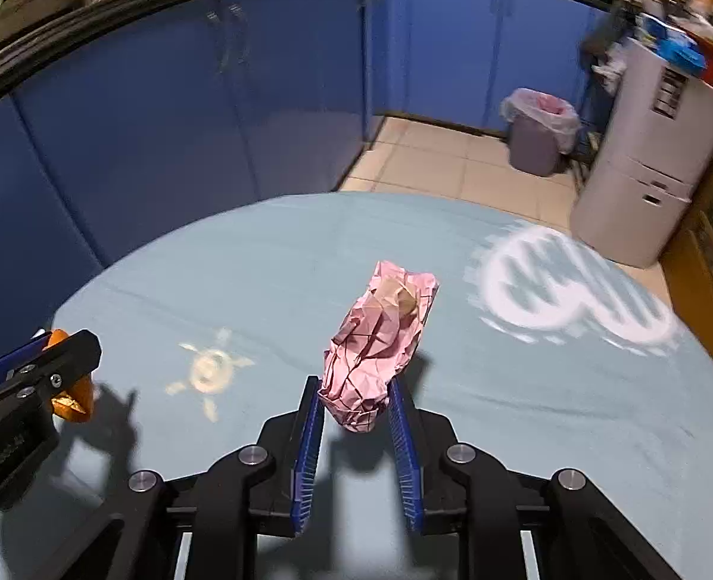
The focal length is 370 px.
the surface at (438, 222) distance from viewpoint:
9.5 in
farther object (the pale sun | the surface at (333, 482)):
the pale sun
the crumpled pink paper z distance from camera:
4.7 in
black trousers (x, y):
not in view
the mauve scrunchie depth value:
not visible
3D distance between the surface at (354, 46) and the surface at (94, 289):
44.9 in
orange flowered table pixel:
not in view
